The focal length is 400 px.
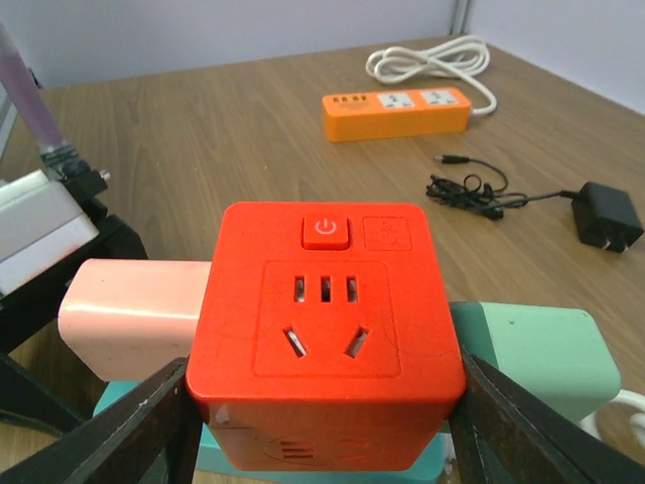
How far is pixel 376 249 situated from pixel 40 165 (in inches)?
16.46

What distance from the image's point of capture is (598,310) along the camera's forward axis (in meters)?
0.26

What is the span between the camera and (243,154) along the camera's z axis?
40.1 centimetres

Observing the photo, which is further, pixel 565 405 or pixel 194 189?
pixel 194 189

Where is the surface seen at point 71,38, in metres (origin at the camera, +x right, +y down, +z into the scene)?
(-0.351, -0.284, 0.540)

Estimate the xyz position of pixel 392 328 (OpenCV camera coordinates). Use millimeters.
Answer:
(15, 19, 87)

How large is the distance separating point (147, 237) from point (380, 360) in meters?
0.28

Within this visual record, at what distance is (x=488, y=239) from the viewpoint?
1.019 feet

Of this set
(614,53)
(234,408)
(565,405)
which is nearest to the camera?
(234,408)

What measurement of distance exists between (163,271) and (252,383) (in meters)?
0.05

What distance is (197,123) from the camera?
450 mm

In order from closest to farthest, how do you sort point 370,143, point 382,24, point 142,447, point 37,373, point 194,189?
point 142,447 → point 37,373 → point 194,189 → point 370,143 → point 382,24

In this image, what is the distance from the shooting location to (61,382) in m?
0.22

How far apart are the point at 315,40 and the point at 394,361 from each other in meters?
0.69

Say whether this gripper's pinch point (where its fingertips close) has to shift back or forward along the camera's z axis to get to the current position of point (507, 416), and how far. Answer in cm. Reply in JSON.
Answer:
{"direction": "back", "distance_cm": 3.0}

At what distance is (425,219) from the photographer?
0.11 m

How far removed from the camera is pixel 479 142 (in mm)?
421

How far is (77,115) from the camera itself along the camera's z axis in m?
0.46

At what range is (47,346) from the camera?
0.24m

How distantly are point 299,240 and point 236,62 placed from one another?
62.6 cm

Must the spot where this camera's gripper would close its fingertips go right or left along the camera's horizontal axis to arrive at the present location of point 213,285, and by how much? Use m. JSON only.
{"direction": "left", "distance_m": 0.027}

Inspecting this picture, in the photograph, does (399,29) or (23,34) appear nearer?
(23,34)

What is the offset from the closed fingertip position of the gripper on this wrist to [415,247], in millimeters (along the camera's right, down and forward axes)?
(23, -32, 7)

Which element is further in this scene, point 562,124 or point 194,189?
point 562,124

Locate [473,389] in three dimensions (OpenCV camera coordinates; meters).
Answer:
(0.029, 0.029, 0.077)

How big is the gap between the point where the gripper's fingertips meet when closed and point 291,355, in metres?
0.02

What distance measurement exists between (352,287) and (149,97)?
0.51 metres
